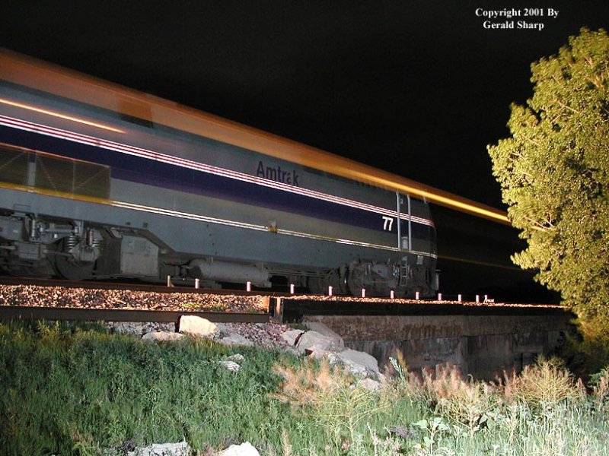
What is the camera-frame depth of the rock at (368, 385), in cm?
888.3
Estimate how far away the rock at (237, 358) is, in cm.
934.4
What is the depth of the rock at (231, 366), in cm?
879.7
